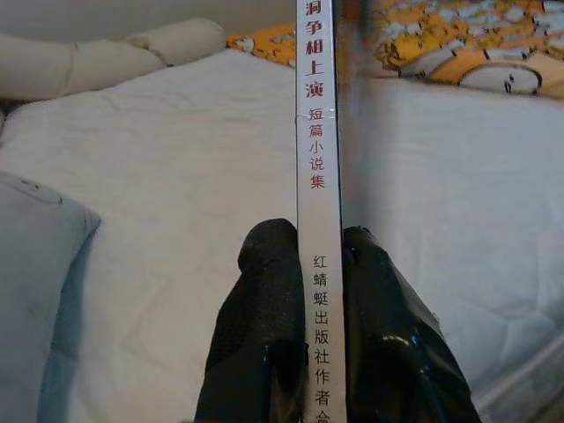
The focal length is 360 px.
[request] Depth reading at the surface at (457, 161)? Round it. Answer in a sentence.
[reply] The camera is 53 cm from the surface at (457, 161).
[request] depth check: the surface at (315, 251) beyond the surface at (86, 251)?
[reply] No.
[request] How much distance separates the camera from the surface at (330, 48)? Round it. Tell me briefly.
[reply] Close to 8 cm.
